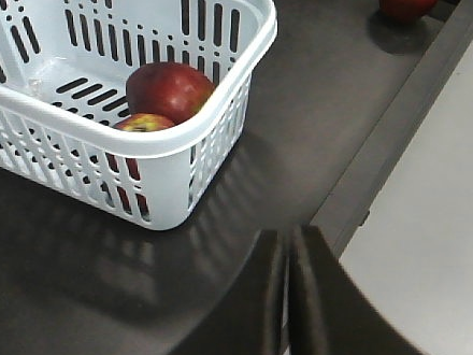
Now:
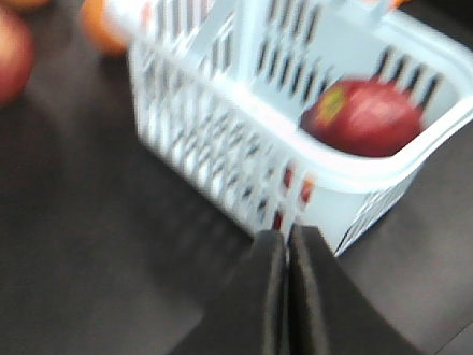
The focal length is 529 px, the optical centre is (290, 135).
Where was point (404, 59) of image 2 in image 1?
[201, 4]
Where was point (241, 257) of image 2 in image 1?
[105, 237]
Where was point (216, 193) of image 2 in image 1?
[60, 185]
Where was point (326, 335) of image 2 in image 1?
on the gripper
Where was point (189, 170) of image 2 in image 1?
[26, 173]
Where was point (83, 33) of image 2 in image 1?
out of view
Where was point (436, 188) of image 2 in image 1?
[275, 108]
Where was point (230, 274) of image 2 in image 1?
[98, 257]
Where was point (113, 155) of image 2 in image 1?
out of view
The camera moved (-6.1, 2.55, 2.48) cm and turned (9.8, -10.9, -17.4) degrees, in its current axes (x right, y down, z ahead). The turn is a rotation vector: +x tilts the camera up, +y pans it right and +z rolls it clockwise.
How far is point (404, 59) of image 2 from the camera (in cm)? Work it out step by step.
Match in image 1: (201, 4)
Lens distortion: small
Without the rotation = (201, 4) rotated by (-9.8, 10.9, 17.4) degrees = (330, 92)
Parallax in x = 330 - 404 = -74 px
Pixels from centre = 330 - 290 = 40 px
Depth = (focal length * move right - pixels from centre * move ahead) / parallax = (529 * (-6.1) - 40 * 2.48) / (-74) = (-3226.9 - 99.2) / (-74) = -3326.1 / (-74) = 44.9 cm
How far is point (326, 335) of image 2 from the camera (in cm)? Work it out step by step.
Match in image 1: it moves with the camera, so can't triangulate
Depth by eye: about 7.6 cm
